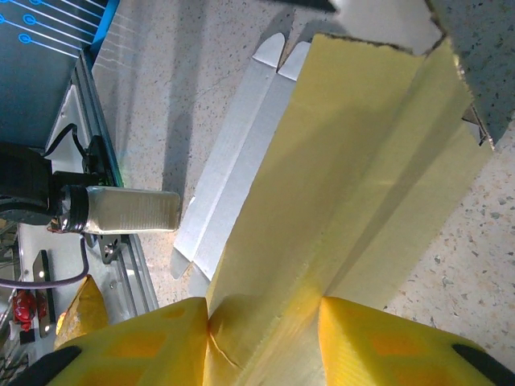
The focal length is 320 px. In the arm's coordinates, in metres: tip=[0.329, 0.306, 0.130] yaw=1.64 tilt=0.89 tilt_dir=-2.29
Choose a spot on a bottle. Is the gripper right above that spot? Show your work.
Bottle: pixel (92, 209)
Where the gripper would land: (263, 313)
Offset right in the picture ≈ -0.225 m
Offset up in the picture ≈ 0.047 m
Picture right, in the arm's axes = (cos(yaw), sin(yaw)) = (cos(1.64), sin(1.64)) = (-0.069, 0.998)
Picture up, in the arm's axes = (-sin(yaw), cos(yaw)) = (-0.998, -0.069)
Move = offset right * picture right + offset up * picture up = -0.225 * (-0.069, 0.998) + 0.047 * (-0.998, -0.069) = (-0.031, -0.228) m
Goal = tip + move = (0.329, 0.306) + (-0.031, -0.228) = (0.298, 0.078) m
Length of the move = sqrt((-0.031)^2 + (-0.228)^2) = 0.230 m
Lined up (within 0.02 m)? 0.230 >= 0.02, so no
